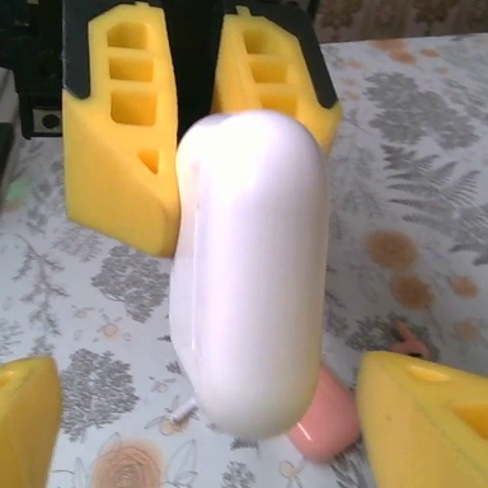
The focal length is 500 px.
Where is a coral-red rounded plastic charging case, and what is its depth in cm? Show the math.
Position in the image: (328, 417)
Endpoints: (310, 459), (347, 389)
Apparent size = √((347 − 310)² + (459 − 389)²) = 79 px
Real size ≈ 4.4 cm
Depth = focal length × real size / apparent size = 500 × 4.4 / 79 = 27.8 cm
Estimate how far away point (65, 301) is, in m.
0.365
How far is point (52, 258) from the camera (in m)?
0.396
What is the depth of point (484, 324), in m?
0.339
